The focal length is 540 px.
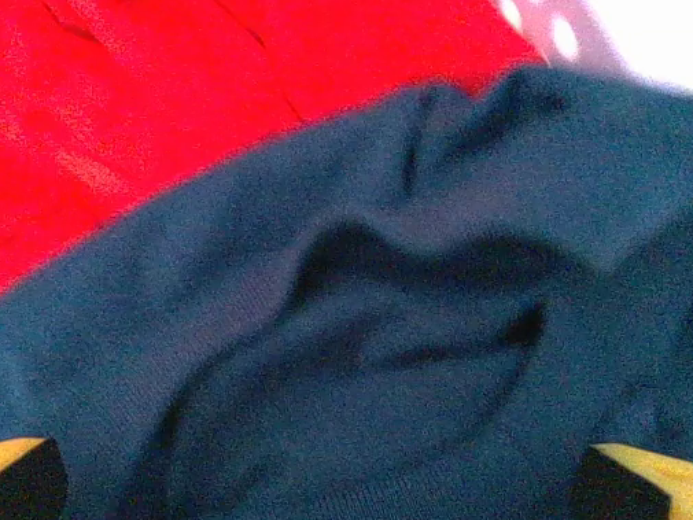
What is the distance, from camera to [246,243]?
0.411ft

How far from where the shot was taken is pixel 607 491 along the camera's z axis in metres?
0.086

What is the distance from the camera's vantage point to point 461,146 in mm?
126

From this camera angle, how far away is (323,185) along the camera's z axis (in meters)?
0.130

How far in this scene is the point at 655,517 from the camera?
0.245 feet

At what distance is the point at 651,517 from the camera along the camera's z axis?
0.076 m

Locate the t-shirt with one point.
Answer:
(394,328)
